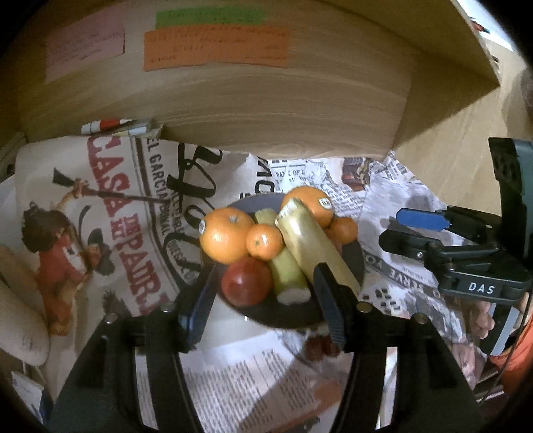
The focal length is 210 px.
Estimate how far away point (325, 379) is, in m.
0.138
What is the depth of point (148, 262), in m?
0.212
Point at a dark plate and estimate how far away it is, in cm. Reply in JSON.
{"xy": [270, 313], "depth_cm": 17.8}
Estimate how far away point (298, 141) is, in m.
0.352
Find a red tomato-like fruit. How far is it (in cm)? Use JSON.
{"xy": [247, 283], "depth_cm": 16.5}
